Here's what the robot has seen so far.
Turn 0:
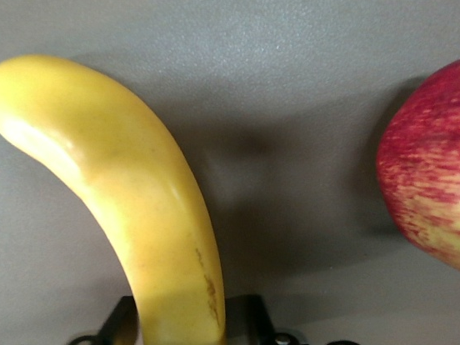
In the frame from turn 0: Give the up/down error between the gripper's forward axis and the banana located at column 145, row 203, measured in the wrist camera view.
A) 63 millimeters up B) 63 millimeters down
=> A)
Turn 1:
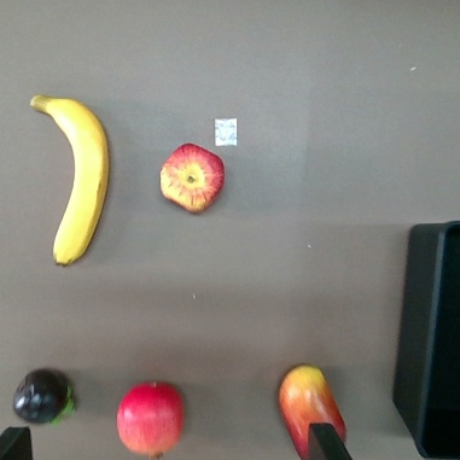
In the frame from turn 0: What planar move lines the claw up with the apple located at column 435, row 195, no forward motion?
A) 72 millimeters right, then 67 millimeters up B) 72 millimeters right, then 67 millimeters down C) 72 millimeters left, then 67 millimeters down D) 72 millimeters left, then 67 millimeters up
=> A)
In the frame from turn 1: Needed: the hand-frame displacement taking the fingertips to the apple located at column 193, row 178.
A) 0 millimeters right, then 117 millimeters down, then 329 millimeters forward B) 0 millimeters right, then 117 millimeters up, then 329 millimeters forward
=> B)
